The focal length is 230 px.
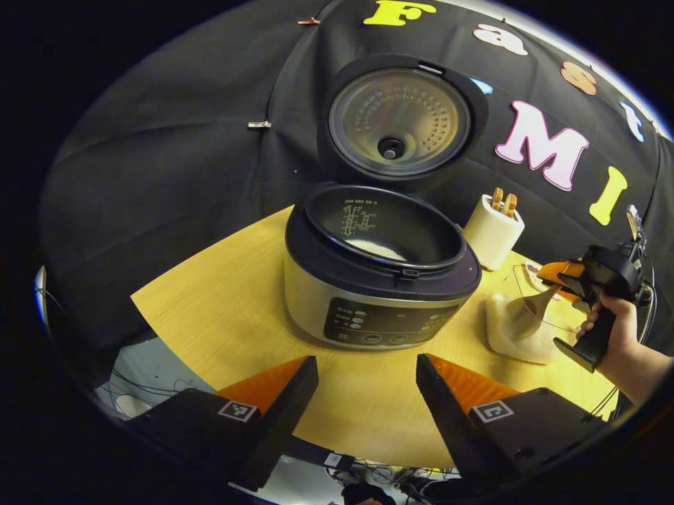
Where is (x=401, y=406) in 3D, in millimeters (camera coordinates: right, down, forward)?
(69, 209, 199)

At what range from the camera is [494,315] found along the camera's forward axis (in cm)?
31.5

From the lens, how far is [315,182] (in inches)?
35.50

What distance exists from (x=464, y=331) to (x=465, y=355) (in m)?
0.058

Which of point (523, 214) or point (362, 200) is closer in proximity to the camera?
point (362, 200)

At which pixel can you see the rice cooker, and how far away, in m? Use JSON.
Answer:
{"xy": [375, 280], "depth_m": 0.180}

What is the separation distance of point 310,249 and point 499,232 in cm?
47.3

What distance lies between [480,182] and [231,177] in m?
0.948

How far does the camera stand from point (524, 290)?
44.2cm

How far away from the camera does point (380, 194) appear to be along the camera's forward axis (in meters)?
0.350

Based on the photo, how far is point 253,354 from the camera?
238 mm

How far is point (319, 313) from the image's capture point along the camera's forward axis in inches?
8.14

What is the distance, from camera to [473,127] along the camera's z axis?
0.763 feet

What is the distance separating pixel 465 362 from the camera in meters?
0.263

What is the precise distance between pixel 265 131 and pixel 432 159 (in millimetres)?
793

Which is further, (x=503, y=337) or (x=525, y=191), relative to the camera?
(x=525, y=191)

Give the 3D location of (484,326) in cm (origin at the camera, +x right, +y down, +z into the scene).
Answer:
(26.8, 15.8, 32.9)

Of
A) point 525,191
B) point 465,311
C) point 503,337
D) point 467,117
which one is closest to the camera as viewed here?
point 467,117
